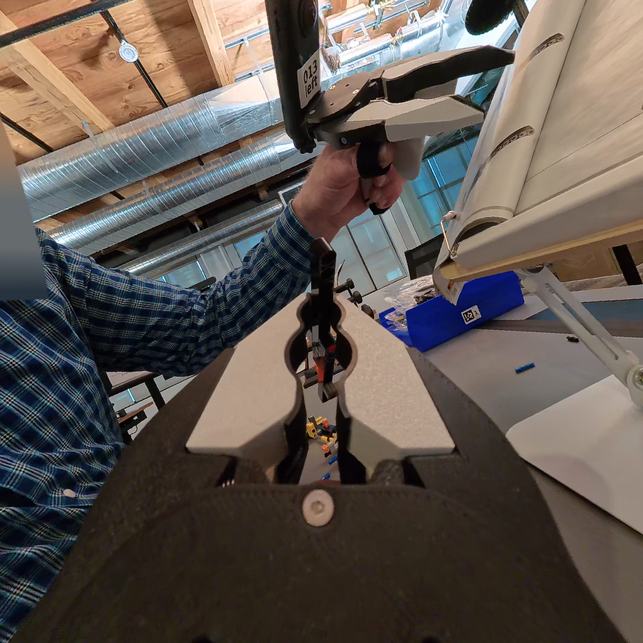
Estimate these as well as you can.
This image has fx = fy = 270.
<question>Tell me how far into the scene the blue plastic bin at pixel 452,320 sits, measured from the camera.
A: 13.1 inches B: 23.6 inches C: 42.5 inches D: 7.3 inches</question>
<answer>B: 23.6 inches</answer>
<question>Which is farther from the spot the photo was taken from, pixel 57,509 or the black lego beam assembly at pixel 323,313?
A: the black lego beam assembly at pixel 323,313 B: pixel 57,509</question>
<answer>B: pixel 57,509</answer>
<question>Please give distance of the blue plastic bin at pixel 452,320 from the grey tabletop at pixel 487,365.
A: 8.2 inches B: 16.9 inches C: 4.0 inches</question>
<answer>A: 8.2 inches</answer>
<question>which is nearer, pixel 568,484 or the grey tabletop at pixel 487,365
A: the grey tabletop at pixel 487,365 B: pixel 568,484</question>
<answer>B: pixel 568,484</answer>
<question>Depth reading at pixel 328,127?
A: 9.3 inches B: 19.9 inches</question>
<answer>A: 9.3 inches</answer>
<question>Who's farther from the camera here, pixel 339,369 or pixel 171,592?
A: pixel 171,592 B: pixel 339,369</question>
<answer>B: pixel 339,369</answer>
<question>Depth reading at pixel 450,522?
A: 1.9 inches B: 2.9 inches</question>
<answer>A: 1.9 inches</answer>
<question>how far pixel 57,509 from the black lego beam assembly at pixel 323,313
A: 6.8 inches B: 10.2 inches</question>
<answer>B: 10.2 inches</answer>
